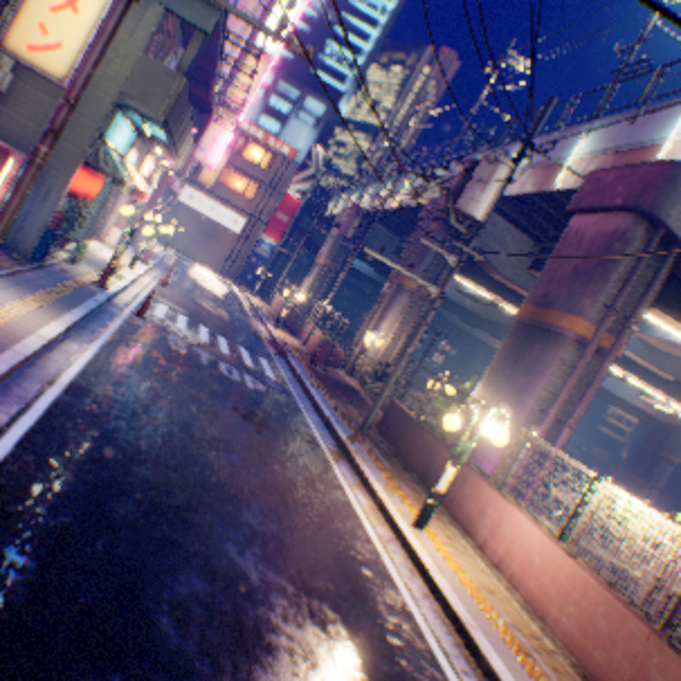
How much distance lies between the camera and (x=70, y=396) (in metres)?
9.22

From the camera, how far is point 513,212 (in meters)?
30.2

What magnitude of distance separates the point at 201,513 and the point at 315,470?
17.0 feet

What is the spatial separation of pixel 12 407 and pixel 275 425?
24.8ft

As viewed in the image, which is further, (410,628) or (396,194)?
(396,194)

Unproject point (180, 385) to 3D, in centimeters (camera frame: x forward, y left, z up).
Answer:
(1345, 310, -81)

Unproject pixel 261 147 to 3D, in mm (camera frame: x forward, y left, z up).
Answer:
(61706, 7203, 17124)

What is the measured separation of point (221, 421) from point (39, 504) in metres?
6.53

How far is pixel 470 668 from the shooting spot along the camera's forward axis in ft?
27.5

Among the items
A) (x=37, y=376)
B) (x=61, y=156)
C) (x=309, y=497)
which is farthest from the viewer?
(x=61, y=156)

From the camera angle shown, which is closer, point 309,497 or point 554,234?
point 309,497

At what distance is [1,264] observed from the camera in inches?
537

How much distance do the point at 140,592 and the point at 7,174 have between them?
1133cm

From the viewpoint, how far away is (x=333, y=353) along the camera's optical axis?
99.4 feet

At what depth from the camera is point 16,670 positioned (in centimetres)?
415

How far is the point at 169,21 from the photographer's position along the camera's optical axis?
1794 cm

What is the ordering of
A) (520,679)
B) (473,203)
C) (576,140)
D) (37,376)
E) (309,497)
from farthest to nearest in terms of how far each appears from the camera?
(576,140) → (473,203) → (309,497) → (37,376) → (520,679)

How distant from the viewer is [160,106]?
15897mm

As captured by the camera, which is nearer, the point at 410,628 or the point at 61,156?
the point at 410,628

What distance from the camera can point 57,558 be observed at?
5.49 m

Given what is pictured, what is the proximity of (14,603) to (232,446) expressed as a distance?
22.4 ft

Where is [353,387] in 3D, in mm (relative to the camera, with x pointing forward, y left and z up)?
(26769, -312, -1631)

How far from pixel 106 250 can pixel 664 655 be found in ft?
76.4
